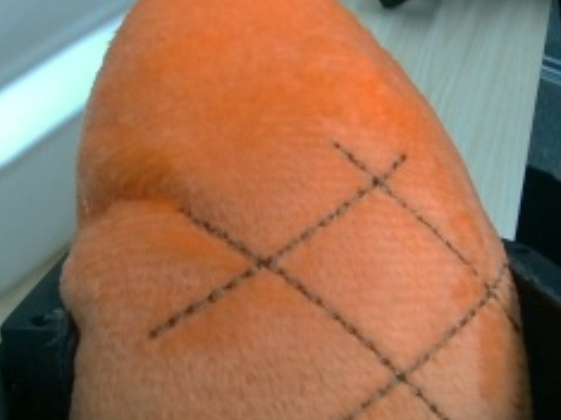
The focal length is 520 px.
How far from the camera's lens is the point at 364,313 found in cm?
6.3

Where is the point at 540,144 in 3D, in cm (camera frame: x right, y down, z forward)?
(61.0, -15.3, 126.0)

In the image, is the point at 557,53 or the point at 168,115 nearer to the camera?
the point at 168,115

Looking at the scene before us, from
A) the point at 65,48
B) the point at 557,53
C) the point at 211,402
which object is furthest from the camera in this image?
the point at 557,53

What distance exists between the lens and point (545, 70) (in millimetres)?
1382

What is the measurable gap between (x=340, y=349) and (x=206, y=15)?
2.04 inches

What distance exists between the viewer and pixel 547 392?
0.07 metres

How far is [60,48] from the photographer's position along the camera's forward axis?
15.7 cm

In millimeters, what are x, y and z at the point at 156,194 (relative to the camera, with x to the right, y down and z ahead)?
(-17, -2, 69)

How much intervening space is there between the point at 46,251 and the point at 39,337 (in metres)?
0.18

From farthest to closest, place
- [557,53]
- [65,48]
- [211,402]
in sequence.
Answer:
[557,53] > [65,48] > [211,402]

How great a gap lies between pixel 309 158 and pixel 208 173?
13 millimetres

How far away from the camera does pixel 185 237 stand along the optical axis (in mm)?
66

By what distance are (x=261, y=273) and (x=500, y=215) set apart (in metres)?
0.27

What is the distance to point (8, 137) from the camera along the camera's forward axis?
0.539ft

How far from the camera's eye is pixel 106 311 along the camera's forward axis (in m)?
0.06

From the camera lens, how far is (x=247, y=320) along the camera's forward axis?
0.202 feet

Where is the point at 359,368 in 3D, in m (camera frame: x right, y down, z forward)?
(0.009, 0.019, 0.061)

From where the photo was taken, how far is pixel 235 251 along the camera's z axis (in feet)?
0.21

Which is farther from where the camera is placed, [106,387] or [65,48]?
[65,48]

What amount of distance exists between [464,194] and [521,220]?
0.38m

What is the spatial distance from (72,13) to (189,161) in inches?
4.31
